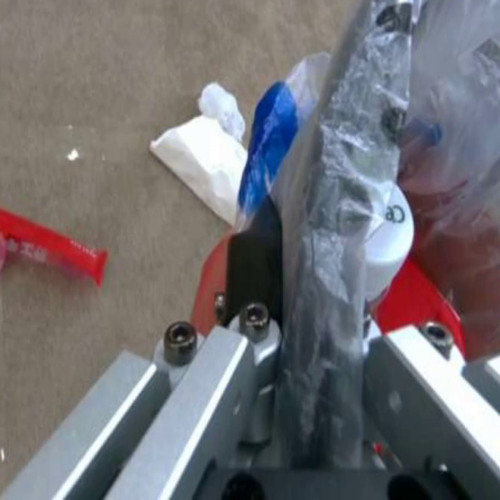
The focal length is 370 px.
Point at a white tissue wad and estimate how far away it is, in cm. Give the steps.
Position in the image: (197, 149)
Edge pixels: (189, 186), (234, 139)
Span in the image = sqrt((234 - 189)**2 + (186 - 139)**2) = 65 px
Actual span ~ 9.9 cm
Distance from the camera = focal length * actual span / span in the image = 370 * 9.9 / 65 = 56.4 cm
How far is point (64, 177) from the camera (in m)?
0.484
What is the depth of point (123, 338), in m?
0.448
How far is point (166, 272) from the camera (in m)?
0.505
